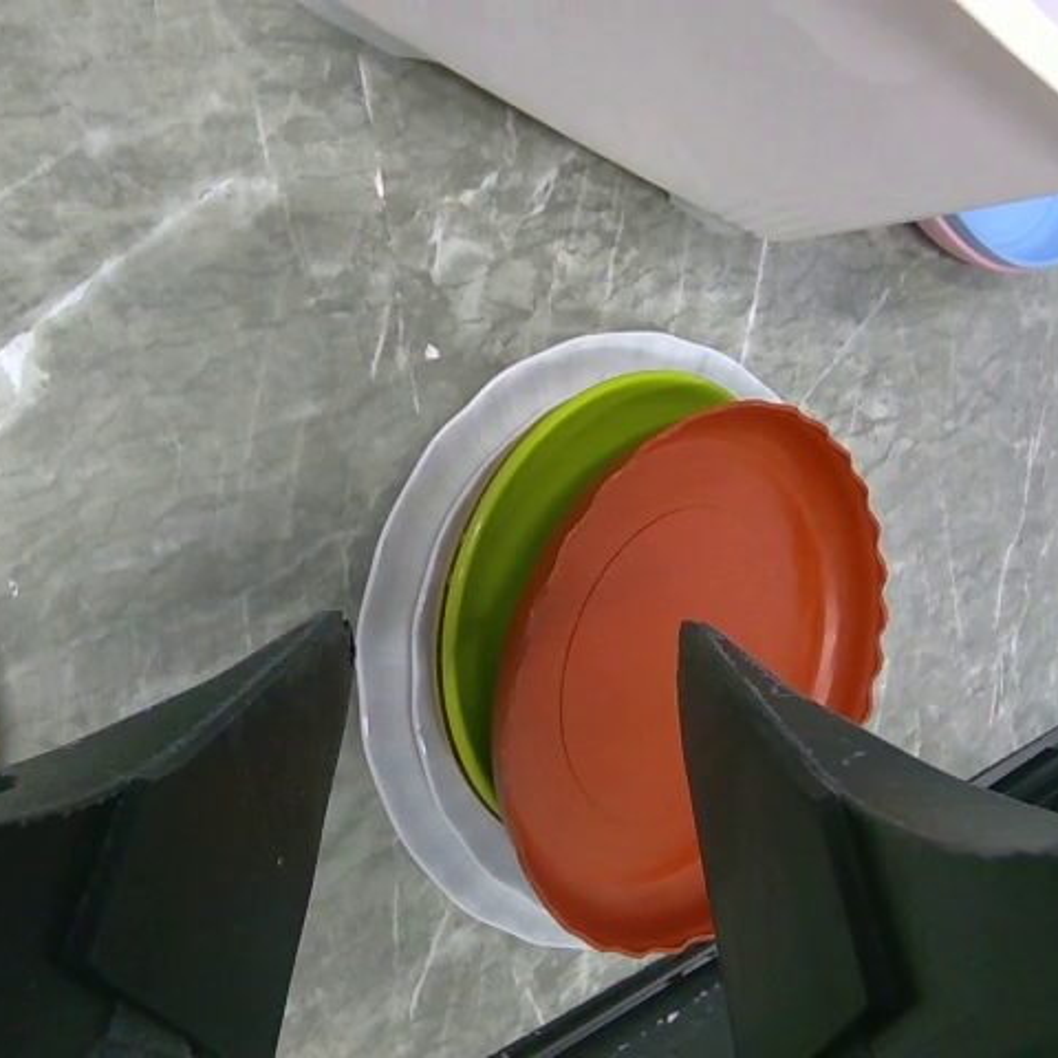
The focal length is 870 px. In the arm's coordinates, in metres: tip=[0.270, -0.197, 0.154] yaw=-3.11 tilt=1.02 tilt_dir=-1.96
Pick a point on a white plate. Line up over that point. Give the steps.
White plate: pixel (397, 640)
Where the gripper would land: (282, 594)
Offset right in the image ≈ 0.021 m
Offset up in the image ≈ -0.012 m
Image right, in the arm's axes = (cos(yaw), sin(yaw)) = (cos(-3.11), sin(-3.11)) = (-1.000, -0.032)
Image up, in the arm's axes = (-sin(yaw), cos(yaw)) = (0.032, -1.000)
Move = offset right · image right + offset up · image up = 0.021 · (-1.000, -0.032) + (-0.012) · (0.032, -1.000) = (-0.021, 0.011) m
New position = tip + move = (0.270, -0.197) + (-0.021, 0.011) = (0.249, -0.186) m
Length of the move = √((-0.021)² + 0.011²) = 0.024 m
Lined up before the move (within 0.02 m)? 0.024 ≥ 0.02, so no
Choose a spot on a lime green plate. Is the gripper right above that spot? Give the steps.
Lime green plate: pixel (519, 497)
Where the gripper would land: (282, 594)
Offset right in the image ≈ 0.042 m
Offset up in the image ≈ 0.029 m
Image right, in the arm's axes = (cos(yaw), sin(yaw)) = (cos(-3.11), sin(-3.11)) = (-1.000, -0.032)
Image up, in the arm's axes = (-sin(yaw), cos(yaw)) = (0.032, -1.000)
Move = offset right · image right + offset up · image up = 0.042 · (-1.000, -0.032) + 0.029 · (0.032, -1.000) = (-0.041, -0.030) m
New position = tip + move = (0.270, -0.197) + (-0.041, -0.030) = (0.229, -0.227) m
Length of the move = √((-0.041)² + (-0.030)²) = 0.051 m
Lined up (within 0.02 m)? 0.051 ≥ 0.02, so no
